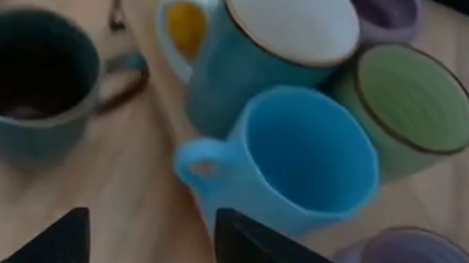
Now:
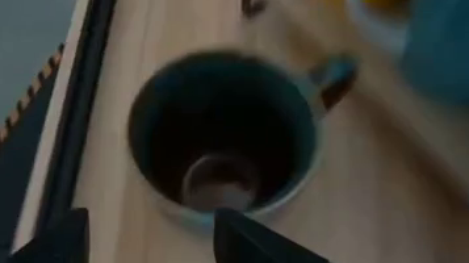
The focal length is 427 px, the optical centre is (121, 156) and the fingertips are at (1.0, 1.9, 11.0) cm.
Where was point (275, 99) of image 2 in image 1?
[80, 59]
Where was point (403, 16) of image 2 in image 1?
[193, 57]
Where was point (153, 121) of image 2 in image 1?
out of view
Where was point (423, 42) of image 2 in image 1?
[197, 80]
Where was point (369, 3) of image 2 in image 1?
[172, 34]
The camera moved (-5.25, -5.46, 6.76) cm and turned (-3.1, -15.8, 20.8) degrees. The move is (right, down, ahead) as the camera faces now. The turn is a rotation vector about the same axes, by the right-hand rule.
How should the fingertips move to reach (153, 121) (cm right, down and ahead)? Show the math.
In image 1: out of view, so can't triangulate
Depth by eye ≈ 24.4 cm
Right of the camera = (x - centre x) * depth / focal length = (153 - 121) * 24.4 / 427 = 1.8 cm
Down from the camera = (y - centre y) * depth / focal length = (121 - 156) * 24.4 / 427 = -2.0 cm
Offset = (right, down, depth) - fingertips = (1.8, -2.0, 24.4) - (1.0, 1.9, 11.0) = (0.8, -3.9, 13.4) cm
Would the fingertips close on that exact spot? no
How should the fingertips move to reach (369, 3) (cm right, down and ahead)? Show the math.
In image 1: (172, 34)
Lens distortion: small
Corrected for the turn = (172, 34) rotated by (3.1, 15.8, -20.8) degrees = (241, -32)
Shift in x = 241 - 369 = -128 px
Pixels from centre = 241 - 121 = 120 px
Depth = (focal length * move right - pixels from centre * move ahead) / shift = (427 * (-5.25) - 120 * 6.76) / (-128) = (-2241.75 - 811.2) / (-128) = -3052.95 / (-128) = 23.9 cm
Right of the camera ≈ 14.1 cm
Down from the camera ≈ -8.6 cm
Offset = (right, down, depth) - fingertips = (14.1, -8.6, 23.9) - (1.0, 1.9, 11.0) = (13.1, -10.5, 12.9) cm
Would the fingertips close on that exact spot? no
